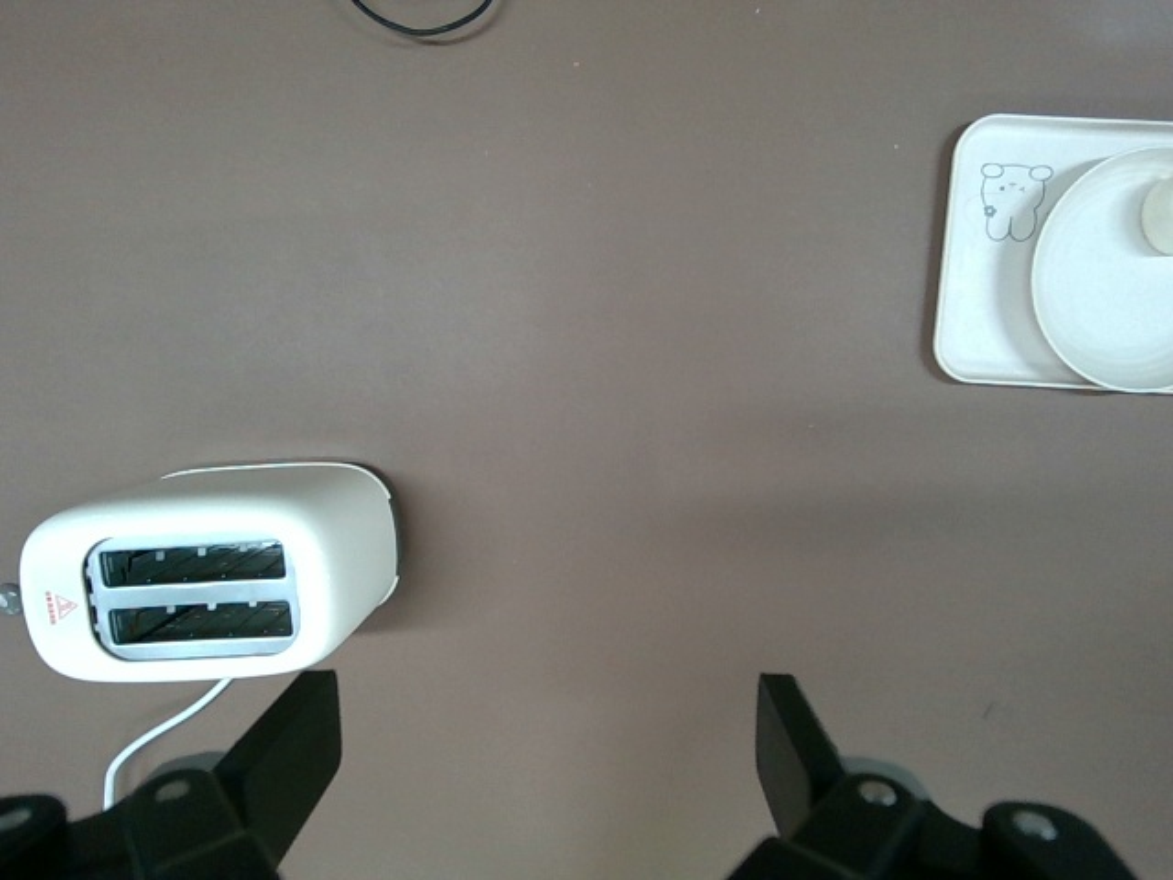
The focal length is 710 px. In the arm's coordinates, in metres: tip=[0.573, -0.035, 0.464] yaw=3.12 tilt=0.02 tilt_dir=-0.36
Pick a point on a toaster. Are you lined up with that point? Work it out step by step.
Toaster: at (211, 569)
Spot straight below the gripper: (590, 474)
Error right in the picture ≈ -0.276 m
Error up in the picture ≈ -0.051 m
Picture right, in the arm's axes = (cos(yaw), sin(yaw)) = (cos(3.12), sin(3.12)) = (-1.000, 0.022)
Picture up, in the arm's axes = (-sin(yaw), cos(yaw)) = (-0.022, -1.000)
Move = error right × picture right + error up × picture up = -0.276 × (-1.000, 0.022) + (-0.051) × (-0.022, -1.000) = (0.277, 0.045) m
Target = tip + move = (0.573, -0.035) + (0.277, 0.045) = (0.850, 0.010) m
Distance to move = √(0.277² + 0.045²) = 0.281 m
Lined up (within 0.02 m)? 0.281 ≥ 0.02, so no
